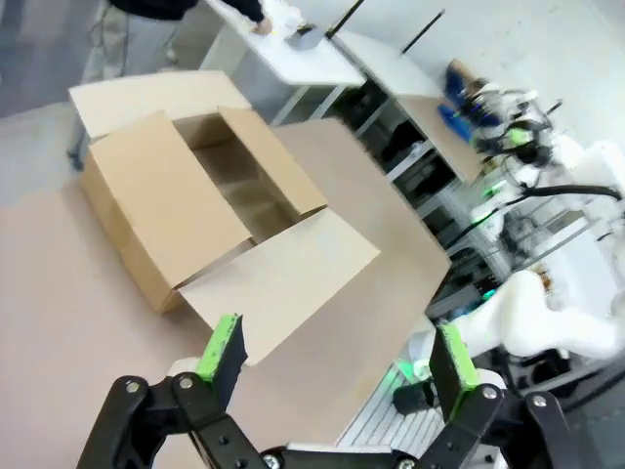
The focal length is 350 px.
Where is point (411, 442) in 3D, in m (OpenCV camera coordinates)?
(0.250, 0.515, 0.778)

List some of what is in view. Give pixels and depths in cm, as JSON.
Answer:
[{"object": "box", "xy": [210, 204], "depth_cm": 44.8}]

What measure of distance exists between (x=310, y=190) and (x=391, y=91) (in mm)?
1326

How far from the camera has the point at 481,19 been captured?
2.277 m

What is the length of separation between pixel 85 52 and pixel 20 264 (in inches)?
56.16

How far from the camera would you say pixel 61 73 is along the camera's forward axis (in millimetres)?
1241

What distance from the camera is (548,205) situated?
226.0 centimetres

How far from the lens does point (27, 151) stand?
1.154 meters

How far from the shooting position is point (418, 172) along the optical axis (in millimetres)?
2643

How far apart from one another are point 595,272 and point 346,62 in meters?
1.670

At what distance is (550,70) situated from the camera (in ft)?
7.013

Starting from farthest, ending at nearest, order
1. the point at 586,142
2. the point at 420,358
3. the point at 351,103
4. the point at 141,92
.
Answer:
the point at 351,103 → the point at 586,142 → the point at 420,358 → the point at 141,92

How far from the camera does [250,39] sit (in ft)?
3.574

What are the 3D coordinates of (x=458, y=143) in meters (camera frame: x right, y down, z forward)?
(0.831, -0.552, 1.863)

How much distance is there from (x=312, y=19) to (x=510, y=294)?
1.944 metres

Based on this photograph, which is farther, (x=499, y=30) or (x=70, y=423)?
(x=499, y=30)

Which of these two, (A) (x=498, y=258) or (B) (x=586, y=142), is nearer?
(A) (x=498, y=258)

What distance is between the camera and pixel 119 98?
0.477 meters
